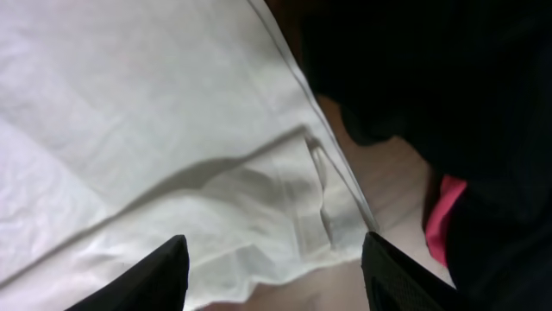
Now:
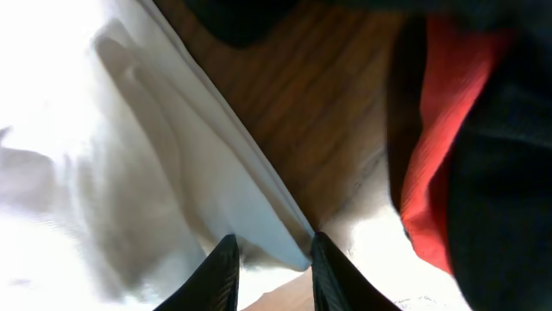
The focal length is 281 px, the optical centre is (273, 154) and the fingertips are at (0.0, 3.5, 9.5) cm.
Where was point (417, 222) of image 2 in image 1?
[433, 239]
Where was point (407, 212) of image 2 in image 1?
[428, 233]
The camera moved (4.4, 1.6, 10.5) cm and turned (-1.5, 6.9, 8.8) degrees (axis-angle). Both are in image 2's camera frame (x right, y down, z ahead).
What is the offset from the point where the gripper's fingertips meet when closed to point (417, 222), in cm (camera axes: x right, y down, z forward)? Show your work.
Match in image 1: (433, 239)
Lens distortion: small, but the point shifts too little to triangulate reliably
Depth by eye ≈ 8.4 cm
Right of the camera = (x - centre x) · depth / focal length = (417 - 273) · 8.4 / 281 = 4.3 cm
Down from the camera = (y - centre y) · depth / focal length = (222 - 154) · 8.4 / 281 = 2.0 cm
From the fingertips = (right, down, depth) - fingertips = (4.3, 2.0, 8.4) - (0.0, 3.5, 9.5) = (4.3, -1.5, -1.1) cm
Between the fingers? maybe
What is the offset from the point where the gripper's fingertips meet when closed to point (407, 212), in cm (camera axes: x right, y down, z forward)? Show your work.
Match in image 1: (428, 233)
Lens distortion: small, but the point shifts too little to triangulate reliably
Depth by eye ≈ 8.4 cm
Right of the camera = (x - centre x) · depth / focal length = (407 - 273) · 8.4 / 281 = 4.0 cm
Down from the camera = (y - centre y) · depth / focal length = (212 - 154) · 8.4 / 281 = 1.7 cm
From the fingertips = (right, down, depth) - fingertips = (4.0, 1.7, 8.4) - (0.0, 3.5, 9.5) = (4.0, -1.8, -1.1) cm
Between the fingers? no
